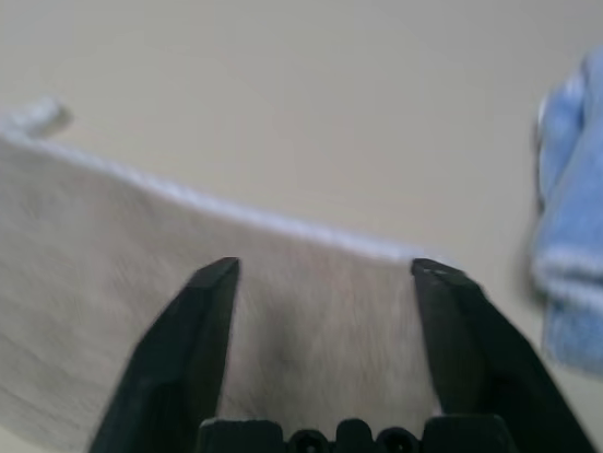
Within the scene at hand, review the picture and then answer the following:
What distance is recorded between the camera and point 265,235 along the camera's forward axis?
182 millimetres

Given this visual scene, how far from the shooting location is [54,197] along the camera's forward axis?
0.597ft

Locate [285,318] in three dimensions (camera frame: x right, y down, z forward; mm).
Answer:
(-6, 34, 159)

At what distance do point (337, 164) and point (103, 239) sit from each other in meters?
0.11

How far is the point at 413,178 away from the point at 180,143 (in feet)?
0.37

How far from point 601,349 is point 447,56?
180 millimetres

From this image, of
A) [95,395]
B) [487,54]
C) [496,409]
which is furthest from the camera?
[487,54]

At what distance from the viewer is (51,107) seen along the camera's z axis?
8.73 inches

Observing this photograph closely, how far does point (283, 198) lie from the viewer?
7.63 inches

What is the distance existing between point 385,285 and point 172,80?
163mm

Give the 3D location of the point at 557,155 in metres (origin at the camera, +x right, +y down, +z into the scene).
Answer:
(0.118, -0.032, 0.204)

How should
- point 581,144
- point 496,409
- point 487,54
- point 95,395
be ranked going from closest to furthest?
point 496,409, point 95,395, point 581,144, point 487,54

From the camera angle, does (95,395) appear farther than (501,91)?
No

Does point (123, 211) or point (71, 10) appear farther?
point (71, 10)

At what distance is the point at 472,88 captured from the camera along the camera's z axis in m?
0.24

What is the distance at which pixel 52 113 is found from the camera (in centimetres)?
22.0

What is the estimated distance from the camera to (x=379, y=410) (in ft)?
0.47

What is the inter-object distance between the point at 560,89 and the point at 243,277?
0.18 meters

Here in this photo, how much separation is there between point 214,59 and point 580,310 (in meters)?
0.22

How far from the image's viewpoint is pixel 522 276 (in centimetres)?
17.6

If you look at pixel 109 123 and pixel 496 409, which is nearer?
pixel 496 409

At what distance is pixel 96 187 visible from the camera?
0.19 m

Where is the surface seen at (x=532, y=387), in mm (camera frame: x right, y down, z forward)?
(38, 27, 72)
